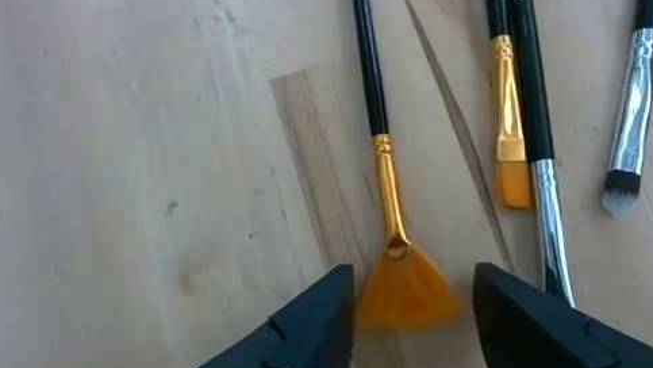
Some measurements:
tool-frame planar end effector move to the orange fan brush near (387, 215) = 0.9 cm left / 1.6 cm up
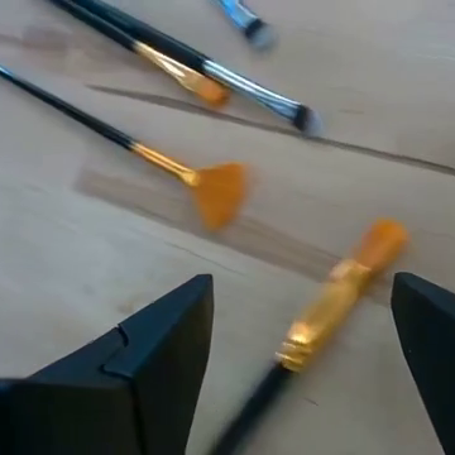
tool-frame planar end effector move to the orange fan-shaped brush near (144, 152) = 6.1 cm left / 2.5 cm up
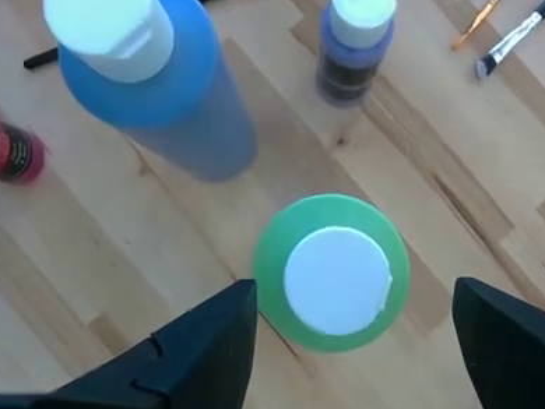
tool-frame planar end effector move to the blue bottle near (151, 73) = 6.1 cm left / 5.1 cm up
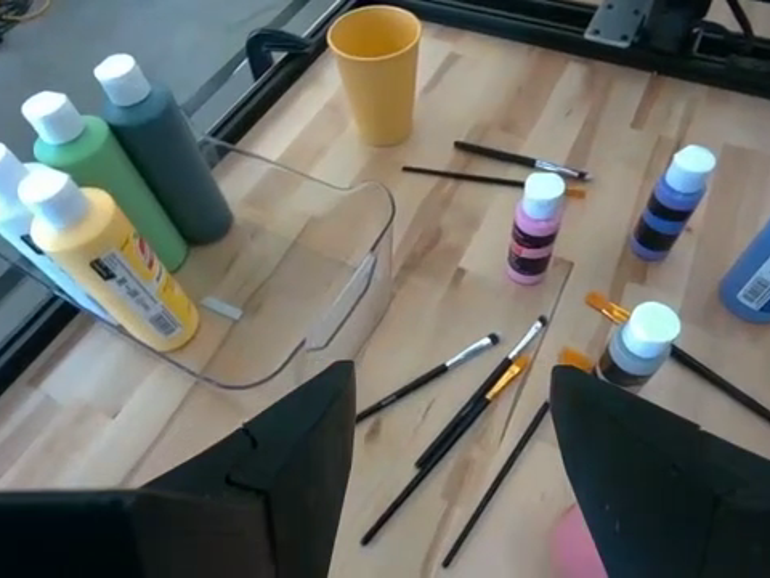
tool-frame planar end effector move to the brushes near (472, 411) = 3.5 cm right / 14.9 cm down
